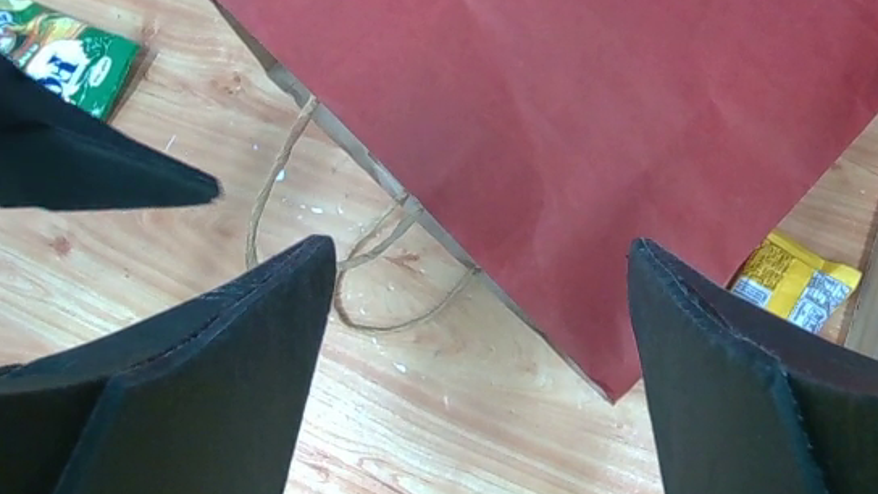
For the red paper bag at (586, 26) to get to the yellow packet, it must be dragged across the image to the right.
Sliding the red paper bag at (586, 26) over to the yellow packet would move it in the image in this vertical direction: down.
